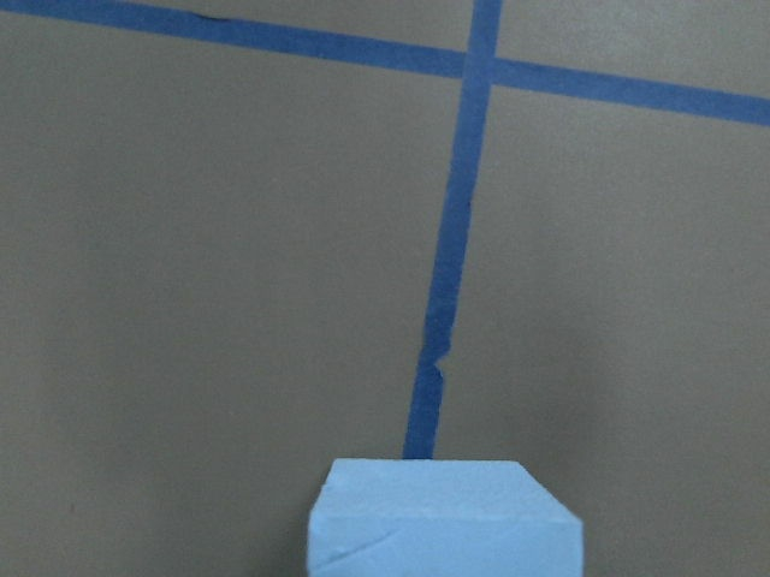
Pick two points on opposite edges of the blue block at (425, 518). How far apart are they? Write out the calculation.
Physical size ≈ 5.7 cm
Edges: (311, 518), (575, 518)
Size in pixels = 575 − 311 = 264 px
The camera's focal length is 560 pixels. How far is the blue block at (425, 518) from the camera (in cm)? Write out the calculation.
Distance = focal length × physical size / size in pixels = 560 × 5.7 / 264 = 12.1 cm
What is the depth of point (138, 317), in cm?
18.5
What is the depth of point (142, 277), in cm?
18.6
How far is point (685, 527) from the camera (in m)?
0.180
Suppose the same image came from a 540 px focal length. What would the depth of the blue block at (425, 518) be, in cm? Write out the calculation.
Distance = focal length × physical size / size in pixels = 540 × 5.7 / 264 = 11.7 cm
